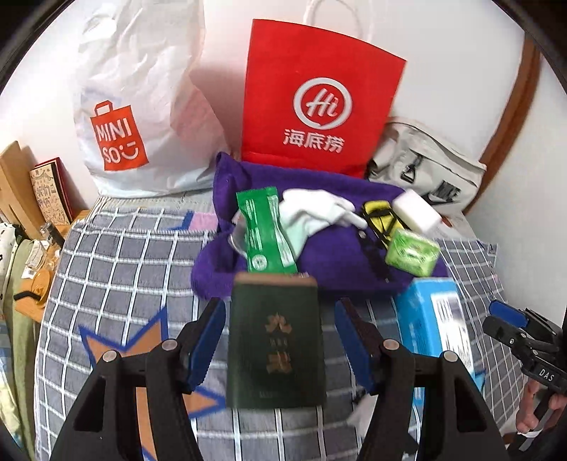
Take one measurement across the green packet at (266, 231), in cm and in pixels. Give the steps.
Actual span ≈ 4.8 cm
Opposite edges: (243, 236), (282, 229)
Apparent span = √((282 − 243)² + (236 − 229)²) = 40 px
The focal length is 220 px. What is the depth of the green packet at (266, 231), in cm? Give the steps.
Depth = focal length × actual span ÷ apparent span = 220 × 4.8 ÷ 40 = 26.4 cm
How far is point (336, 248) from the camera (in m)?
0.301
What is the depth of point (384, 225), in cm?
32.9
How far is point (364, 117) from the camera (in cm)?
27.6
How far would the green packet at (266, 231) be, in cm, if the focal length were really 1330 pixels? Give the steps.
Depth = focal length × actual span ÷ apparent span = 1330 × 4.8 ÷ 40 = 159.6 cm
